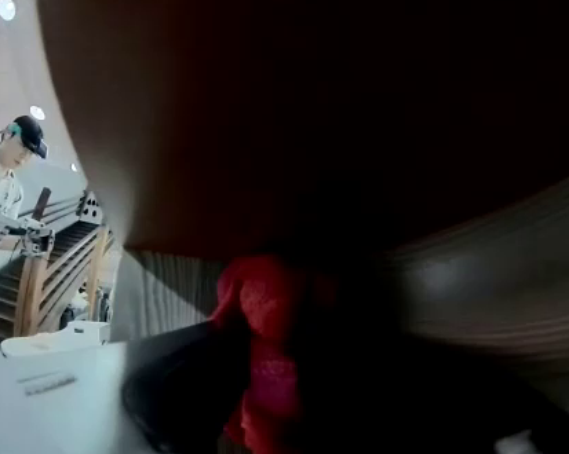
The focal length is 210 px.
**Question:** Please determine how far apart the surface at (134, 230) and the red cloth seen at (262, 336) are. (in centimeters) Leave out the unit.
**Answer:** 7.8

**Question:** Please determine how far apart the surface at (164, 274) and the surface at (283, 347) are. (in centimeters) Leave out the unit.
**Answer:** 7.5

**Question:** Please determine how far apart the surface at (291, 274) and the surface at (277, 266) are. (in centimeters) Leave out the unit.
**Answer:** 0.8

